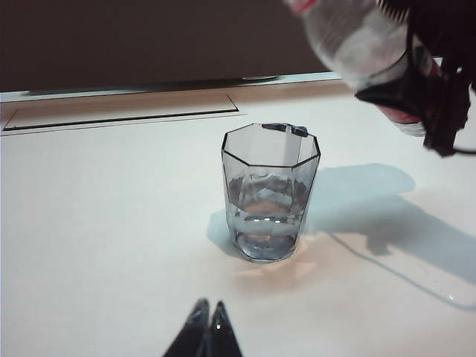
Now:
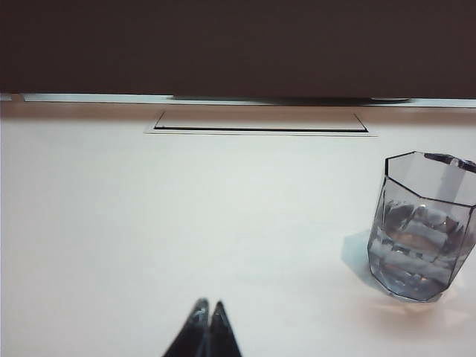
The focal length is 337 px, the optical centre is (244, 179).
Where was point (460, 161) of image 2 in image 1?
[292, 128]
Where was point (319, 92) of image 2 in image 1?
[190, 75]
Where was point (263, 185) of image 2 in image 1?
[131, 176]
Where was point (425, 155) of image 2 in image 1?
[262, 125]
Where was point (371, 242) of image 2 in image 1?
[228, 216]
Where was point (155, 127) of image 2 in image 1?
[4, 128]
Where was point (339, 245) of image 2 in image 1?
[206, 223]
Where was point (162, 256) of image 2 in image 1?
[8, 272]
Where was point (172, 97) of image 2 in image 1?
[27, 92]
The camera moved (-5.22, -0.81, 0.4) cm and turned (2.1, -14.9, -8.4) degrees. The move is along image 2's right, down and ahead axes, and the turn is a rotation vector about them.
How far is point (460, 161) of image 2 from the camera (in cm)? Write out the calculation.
Same point in image 1: (292, 128)
Lens distortion: small
Corrected for the turn = (292, 128) rotated by (-2.1, 14.9, 8.4) degrees = (393, 152)
Parallax in x = 393 - 460 = -67 px
Pixels from centre = 393 - 244 = 149 px
Depth = (focal length · move right - pixels from centre · move ahead) / parallax = (337 · (-5.22) - 149 · 0.4) / (-67) = (-1759.14 - 59.6) / (-67) = -1818.74 / (-67) = 27.1 cm
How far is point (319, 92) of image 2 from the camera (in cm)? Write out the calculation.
Same point in image 1: (190, 75)
Lens distortion: small
Corrected for the turn = (190, 75) rotated by (-2.1, 14.9, 8.4) degrees = (293, 88)
Parallax in x = 293 - 319 = -26 px
Pixels from centre = 293 - 244 = 49 px
Depth = (focal length · move right - pixels from centre · move ahead) / parallax = (337 · (-5.22) - 49 · 0.4) / (-26) = (-1759.14 - 19.6) / (-26) = -1778.74 / (-26) = 68.4 cm
